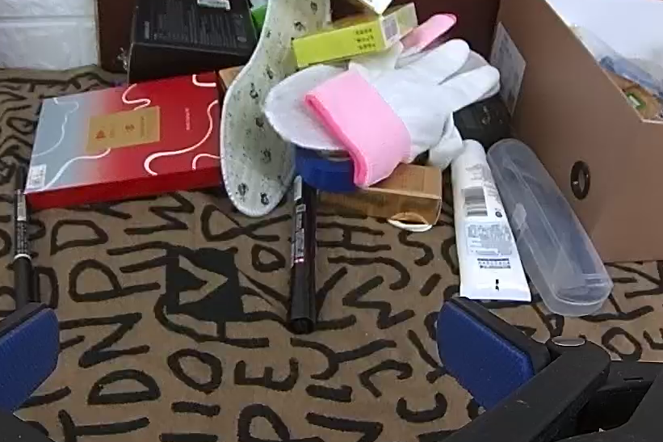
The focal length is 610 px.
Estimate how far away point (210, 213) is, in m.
0.38
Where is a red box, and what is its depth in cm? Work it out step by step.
Position in the image: (134, 141)
Edge pixels: (32, 154), (218, 128)
Apparent size = √((218 - 32)² + (154 - 128)²) = 188 px
Actual size ≈ 13.2 cm
Distance from the camera = focal length · actual size / apparent size = 610 · 13.2 / 188 = 42.8 cm
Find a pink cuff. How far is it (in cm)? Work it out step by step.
Position in the image: (354, 111)
Edge pixels: (332, 77), (391, 172)
Apparent size = √((391 - 332)² + (172 - 77)²) = 112 px
Actual size ≈ 7.1 cm
Distance from the camera = focal length · actual size / apparent size = 610 · 7.1 / 112 = 38.7 cm
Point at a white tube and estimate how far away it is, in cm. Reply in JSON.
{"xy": [484, 239], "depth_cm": 36.4}
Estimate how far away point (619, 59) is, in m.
0.47
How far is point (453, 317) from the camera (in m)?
0.13
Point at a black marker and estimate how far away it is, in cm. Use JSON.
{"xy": [304, 199], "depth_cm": 38.4}
